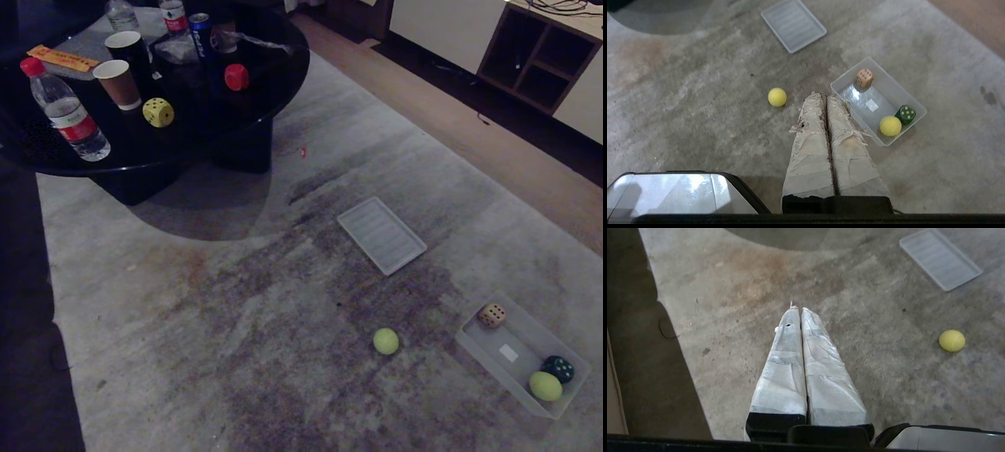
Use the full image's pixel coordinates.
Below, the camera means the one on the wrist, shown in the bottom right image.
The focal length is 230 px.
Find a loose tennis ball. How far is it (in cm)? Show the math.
Position in the image: (951, 340)
Edges: (952, 329), (952, 352)
Apparent span = 352 - 329 = 23 px
Actual span ≈ 7.1 cm
Distance = focal length · actual span / apparent span = 230 · 7.1 / 23 = 71.0 cm
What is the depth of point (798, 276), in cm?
85.2
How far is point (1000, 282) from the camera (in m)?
0.843
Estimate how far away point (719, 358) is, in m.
0.721
